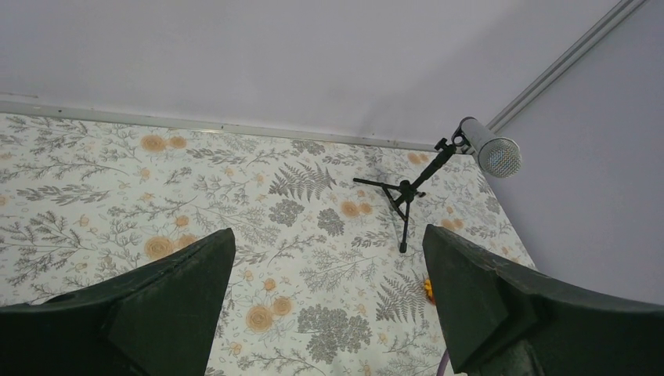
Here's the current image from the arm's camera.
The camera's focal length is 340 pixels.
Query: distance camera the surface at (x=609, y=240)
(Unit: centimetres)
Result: 74.2 cm from the camera.
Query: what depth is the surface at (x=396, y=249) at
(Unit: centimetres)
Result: Looks like 69.1 cm.
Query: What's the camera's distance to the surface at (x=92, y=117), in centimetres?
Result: Estimated at 56.9 cm.
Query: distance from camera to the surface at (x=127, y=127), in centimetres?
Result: It's 58.8 cm away.
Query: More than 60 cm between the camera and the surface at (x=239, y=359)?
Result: no
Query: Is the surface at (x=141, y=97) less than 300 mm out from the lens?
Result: no
